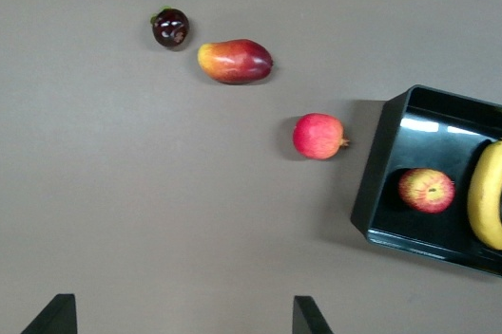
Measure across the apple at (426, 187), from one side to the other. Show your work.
Physical size ≈ 6.7 cm
Edge pixels: (426, 169), (426, 212)
Size in the image = 212 − 169 = 43 px
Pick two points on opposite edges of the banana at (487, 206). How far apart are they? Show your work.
Physical size ≈ 16.4 cm
Edge pixels: (487, 146), (487, 245)
Size in the image = 245 − 146 = 99 px
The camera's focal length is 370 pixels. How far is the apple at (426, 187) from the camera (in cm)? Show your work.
Depth = focal length × physical size ÷ size in the image = 370 × 6.7 ÷ 43 = 57.7 cm
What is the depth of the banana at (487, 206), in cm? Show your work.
Depth = focal length × physical size ÷ size in the image = 370 × 16.4 ÷ 99 = 61.3 cm
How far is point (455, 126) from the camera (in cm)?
62.5
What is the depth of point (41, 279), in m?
0.687
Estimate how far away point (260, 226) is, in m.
0.656
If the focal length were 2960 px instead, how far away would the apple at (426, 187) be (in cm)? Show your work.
Depth = focal length × physical size ÷ size in the image = 2960 × 6.7 ÷ 43 = 461.2 cm
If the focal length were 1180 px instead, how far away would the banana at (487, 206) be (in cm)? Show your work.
Depth = focal length × physical size ÷ size in the image = 1180 × 16.4 ÷ 99 = 195.5 cm
